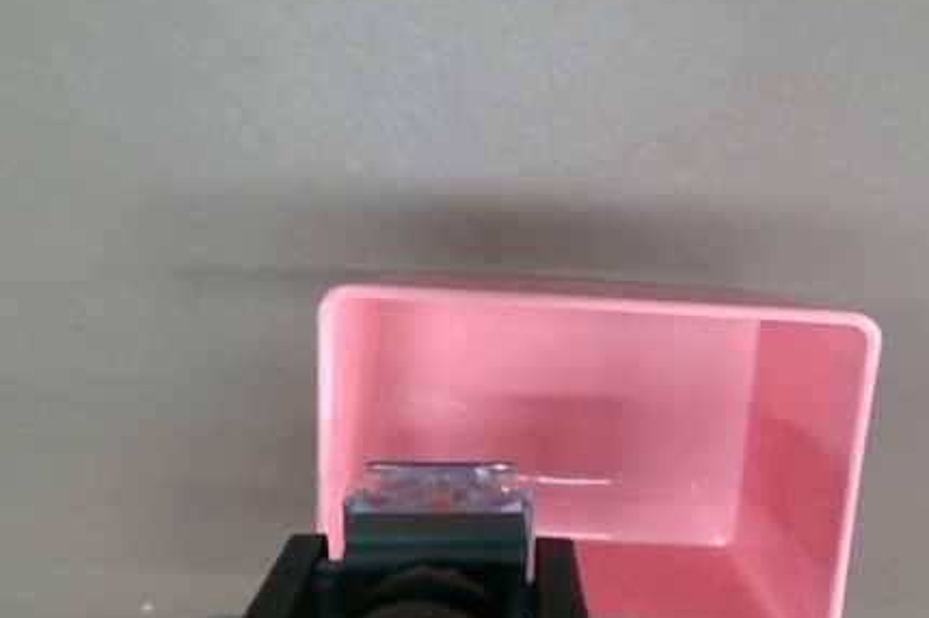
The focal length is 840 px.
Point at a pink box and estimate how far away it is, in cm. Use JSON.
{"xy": [683, 426], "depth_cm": 29.3}
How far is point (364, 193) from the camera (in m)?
0.280
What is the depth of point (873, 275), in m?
0.287
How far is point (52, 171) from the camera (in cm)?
27.7
